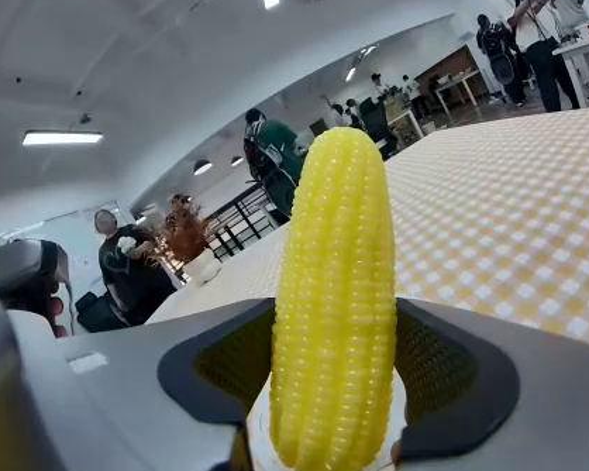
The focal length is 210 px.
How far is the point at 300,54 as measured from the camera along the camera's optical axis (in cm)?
277.8

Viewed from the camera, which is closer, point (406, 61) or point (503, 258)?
point (503, 258)

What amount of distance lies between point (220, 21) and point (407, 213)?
4.12 meters

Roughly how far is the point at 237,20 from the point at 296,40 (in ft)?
3.56

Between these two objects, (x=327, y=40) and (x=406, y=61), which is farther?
(x=406, y=61)

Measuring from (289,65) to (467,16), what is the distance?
3757 mm

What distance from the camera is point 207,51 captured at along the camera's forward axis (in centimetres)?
275.7

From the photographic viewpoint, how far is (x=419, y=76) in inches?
154.40

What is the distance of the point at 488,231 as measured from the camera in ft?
0.53

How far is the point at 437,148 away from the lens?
0.44m

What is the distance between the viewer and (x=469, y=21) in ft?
6.20

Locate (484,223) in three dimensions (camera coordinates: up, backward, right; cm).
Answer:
(0.4, -17.3, 19.9)

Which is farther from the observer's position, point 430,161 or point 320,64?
point 320,64

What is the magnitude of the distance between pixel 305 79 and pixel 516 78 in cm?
349.0

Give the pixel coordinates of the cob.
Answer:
[333,306]

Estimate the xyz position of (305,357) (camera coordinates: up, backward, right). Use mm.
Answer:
(-53, -89, 3)

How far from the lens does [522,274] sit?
10.9 cm

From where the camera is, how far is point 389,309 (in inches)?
3.46
